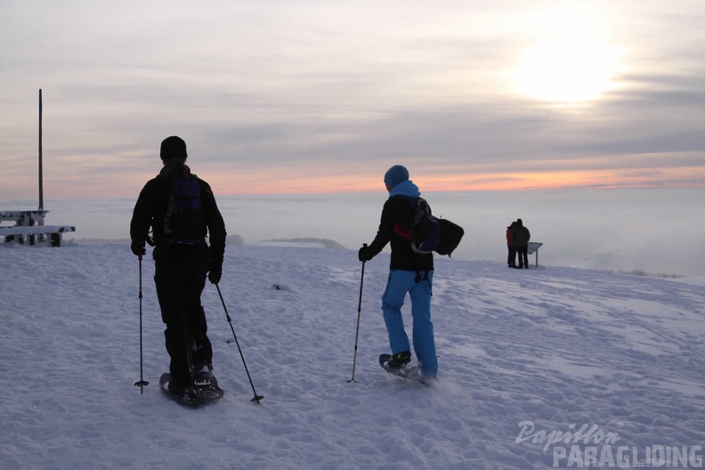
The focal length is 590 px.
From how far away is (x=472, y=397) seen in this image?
20.6 ft

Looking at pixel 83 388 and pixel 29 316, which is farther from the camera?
pixel 29 316

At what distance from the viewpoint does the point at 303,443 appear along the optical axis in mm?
4980

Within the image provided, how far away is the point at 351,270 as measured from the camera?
643 inches

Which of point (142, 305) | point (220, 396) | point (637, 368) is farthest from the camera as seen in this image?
point (142, 305)

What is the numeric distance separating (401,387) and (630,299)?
32.3ft

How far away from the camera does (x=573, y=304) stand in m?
12.8

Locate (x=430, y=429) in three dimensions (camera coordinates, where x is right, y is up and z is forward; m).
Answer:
(0.71, -1.76, 5.33)

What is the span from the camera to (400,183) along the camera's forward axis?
21.1 ft

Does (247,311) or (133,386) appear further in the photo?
(247,311)

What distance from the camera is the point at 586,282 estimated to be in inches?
674

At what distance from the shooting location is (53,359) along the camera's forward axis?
276 inches

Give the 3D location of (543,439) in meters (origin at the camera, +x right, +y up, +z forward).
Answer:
(1.71, -1.83, 5.26)

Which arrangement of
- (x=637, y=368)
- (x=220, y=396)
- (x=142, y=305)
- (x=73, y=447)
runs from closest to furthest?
(x=73, y=447)
(x=220, y=396)
(x=637, y=368)
(x=142, y=305)

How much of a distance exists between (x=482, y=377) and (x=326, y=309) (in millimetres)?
4540

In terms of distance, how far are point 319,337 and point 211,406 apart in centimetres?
329

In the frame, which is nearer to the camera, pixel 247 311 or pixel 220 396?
pixel 220 396

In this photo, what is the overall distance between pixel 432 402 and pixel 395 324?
2.99ft

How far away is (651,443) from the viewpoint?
17.1 ft

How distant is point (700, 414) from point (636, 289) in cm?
1073

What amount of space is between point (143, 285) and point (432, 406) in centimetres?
776

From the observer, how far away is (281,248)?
24.5 meters

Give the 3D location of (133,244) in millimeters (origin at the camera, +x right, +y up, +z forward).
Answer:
(-1996, -85, 5348)
